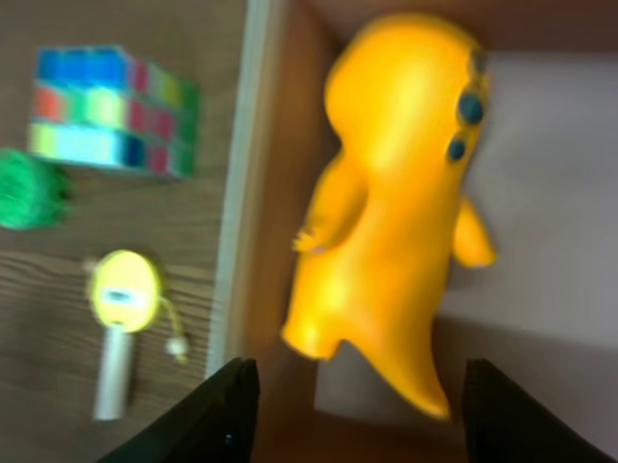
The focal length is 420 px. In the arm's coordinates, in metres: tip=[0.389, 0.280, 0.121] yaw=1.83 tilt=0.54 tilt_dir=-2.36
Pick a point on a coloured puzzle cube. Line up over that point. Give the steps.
Coloured puzzle cube: pixel (115, 117)
Spot straight below the gripper: (404, 327)
Offset right in the image ≈ -0.141 m
Offset up in the image ≈ 0.092 m
Image right, in the arm's axes = (cos(yaw), sin(yaw)) = (cos(1.83), sin(1.83)) = (-0.256, 0.967)
Image up, in the arm's axes = (-sin(yaw), cos(yaw)) = (-0.967, -0.256)
Move = offset right × image right + offset up × image up = -0.141 × (-0.256, 0.967) + 0.092 × (-0.967, -0.256) = (-0.053, -0.160) m
Target = tip + move = (0.389, 0.280) + (-0.053, -0.160) = (0.336, 0.120) m
Distance to move = √((-0.053)² + (-0.160)²) = 0.169 m
Already lined up (within 0.02 m)? 0.169 ≥ 0.02, so no
